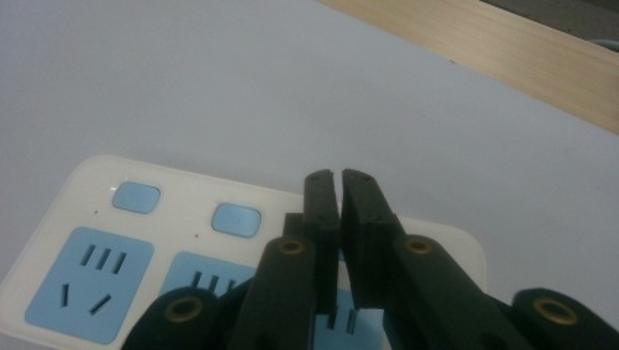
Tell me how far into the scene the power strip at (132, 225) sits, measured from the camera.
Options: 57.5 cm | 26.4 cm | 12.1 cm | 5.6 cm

12.1 cm

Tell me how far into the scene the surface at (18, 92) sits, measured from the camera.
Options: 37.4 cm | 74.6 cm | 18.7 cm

18.7 cm

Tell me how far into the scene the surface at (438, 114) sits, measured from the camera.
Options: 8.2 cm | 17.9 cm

17.9 cm

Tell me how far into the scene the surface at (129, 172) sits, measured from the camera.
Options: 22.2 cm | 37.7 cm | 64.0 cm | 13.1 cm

13.1 cm

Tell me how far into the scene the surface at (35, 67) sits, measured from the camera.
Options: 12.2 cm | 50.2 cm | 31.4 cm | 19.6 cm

19.6 cm

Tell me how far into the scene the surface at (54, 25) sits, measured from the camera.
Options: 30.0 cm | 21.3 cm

21.3 cm

